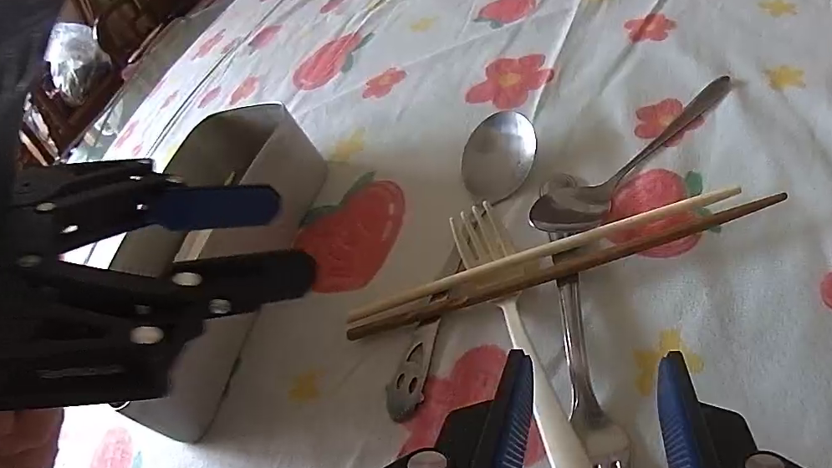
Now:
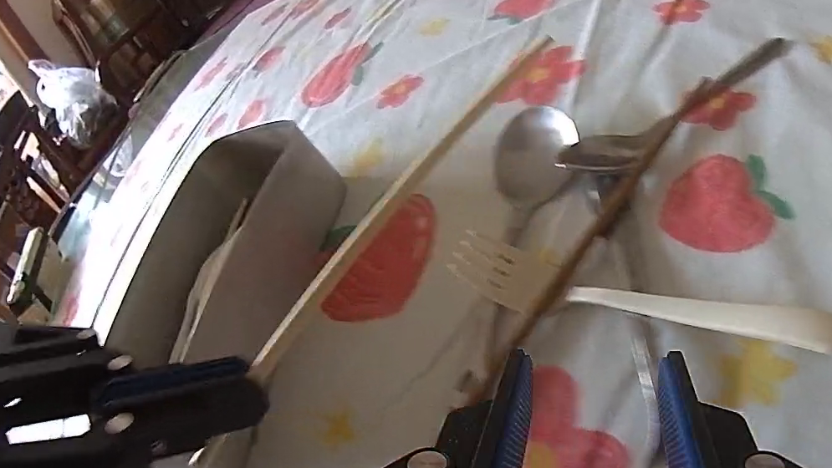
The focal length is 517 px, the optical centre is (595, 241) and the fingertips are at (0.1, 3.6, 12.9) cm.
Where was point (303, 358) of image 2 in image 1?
[276, 320]
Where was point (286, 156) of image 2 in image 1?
[275, 137]
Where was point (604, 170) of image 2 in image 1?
[558, 176]
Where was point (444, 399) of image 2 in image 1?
[398, 368]
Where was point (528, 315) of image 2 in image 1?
[478, 300]
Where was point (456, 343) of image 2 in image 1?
[412, 318]
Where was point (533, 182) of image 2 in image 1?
[493, 181]
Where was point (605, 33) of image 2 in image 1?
[577, 45]
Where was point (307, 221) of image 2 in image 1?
[290, 199]
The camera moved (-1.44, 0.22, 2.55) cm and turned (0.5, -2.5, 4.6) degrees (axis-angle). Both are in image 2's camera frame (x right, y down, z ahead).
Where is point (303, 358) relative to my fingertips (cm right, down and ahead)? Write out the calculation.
Same point in image 1: (276, 320)
Lens distortion: too large to triangulate
Depth ≈ 22.0 cm
Right of the camera ≈ -14.4 cm
Down from the camera ≈ 5.7 cm
From the fingertips = (right, down, depth) - fingertips = (-14.4, 5.7, 22.0) - (0.1, 3.6, 12.9) = (-14.5, 2.1, 9.1) cm
Between the fingers? no
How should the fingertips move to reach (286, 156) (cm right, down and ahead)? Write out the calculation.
Same point in image 1: (275, 137)
Lens distortion: too large to triangulate
Depth ≈ 23.0 cm
Right of the camera ≈ -16.0 cm
Down from the camera ≈ -4.4 cm
From the fingertips = (right, down, depth) - fingertips = (-16.0, -4.4, 23.0) - (0.1, 3.6, 12.9) = (-16.1, -8.0, 10.1) cm
Between the fingers? no
